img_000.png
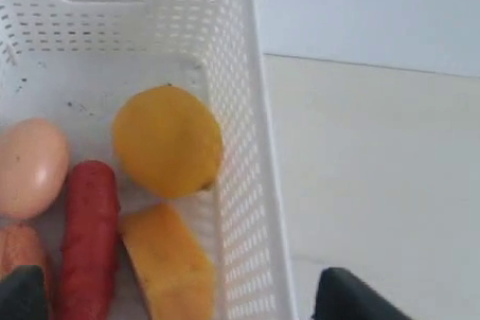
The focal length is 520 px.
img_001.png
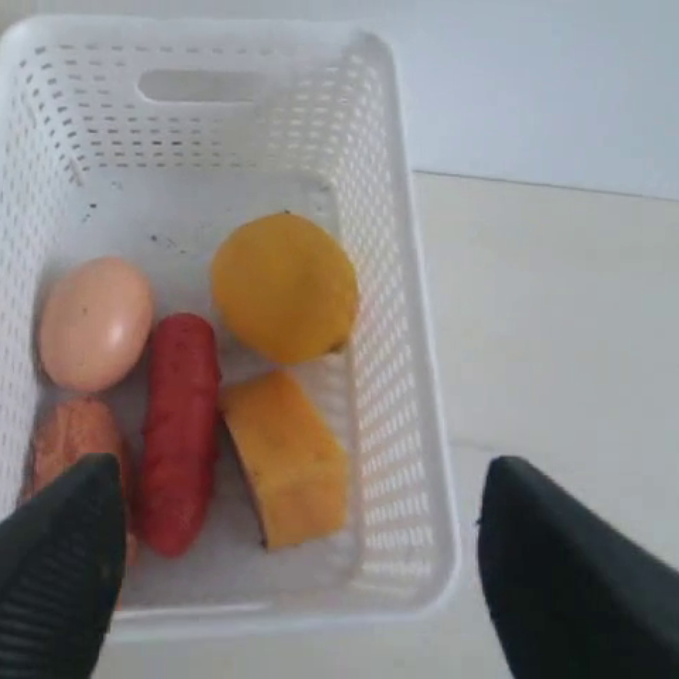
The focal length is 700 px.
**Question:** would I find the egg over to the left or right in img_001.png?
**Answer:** Left

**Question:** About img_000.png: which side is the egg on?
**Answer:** Left

